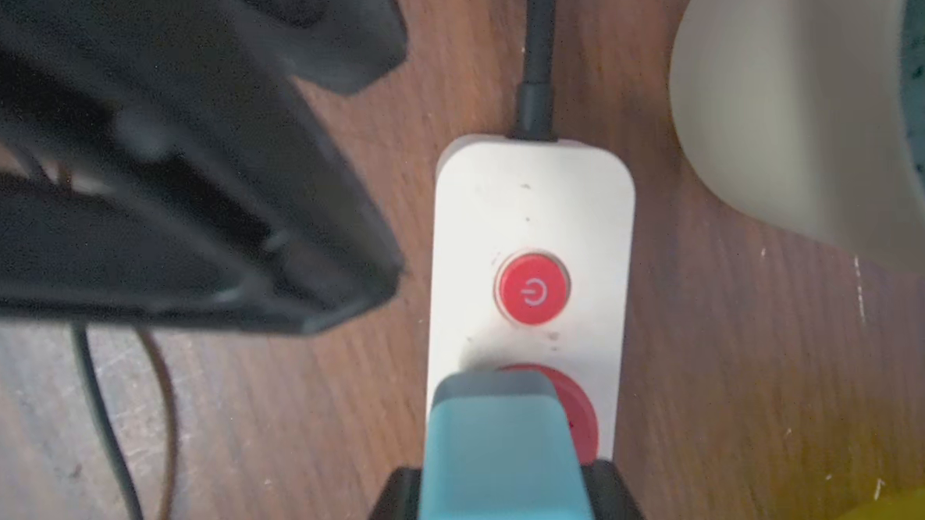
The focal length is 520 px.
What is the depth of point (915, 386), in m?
0.17
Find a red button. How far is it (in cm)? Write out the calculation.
Location: (531, 290)
Endpoints: (497, 285), (570, 293)
Span in the image = √((570 − 497)² + (293 − 285)²) = 73 px
Physical span ≈ 1.7 cm
Depth = focal length × physical span / span in the image = 520 × 1.7 / 73 = 12.1 cm
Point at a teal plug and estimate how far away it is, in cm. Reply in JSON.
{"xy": [499, 494], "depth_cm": 7.7}
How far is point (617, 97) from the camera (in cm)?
15.0
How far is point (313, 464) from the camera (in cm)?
14.9
